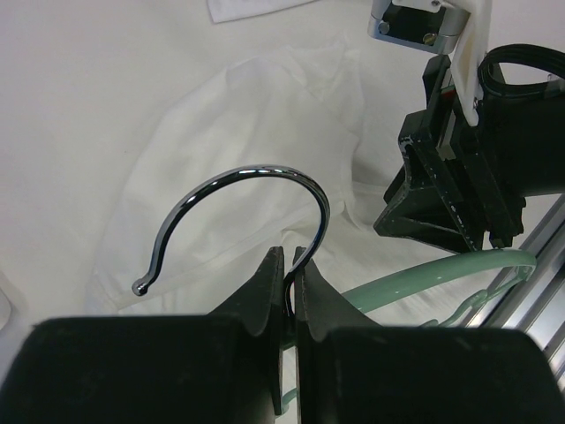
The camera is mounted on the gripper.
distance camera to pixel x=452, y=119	167 millimeters
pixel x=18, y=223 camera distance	284 millimeters
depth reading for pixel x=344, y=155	280 millimeters
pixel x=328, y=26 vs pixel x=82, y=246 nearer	Pixel x=82, y=246
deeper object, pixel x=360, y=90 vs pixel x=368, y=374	Pixel x=360, y=90
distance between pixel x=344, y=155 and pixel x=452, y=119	119 millimeters
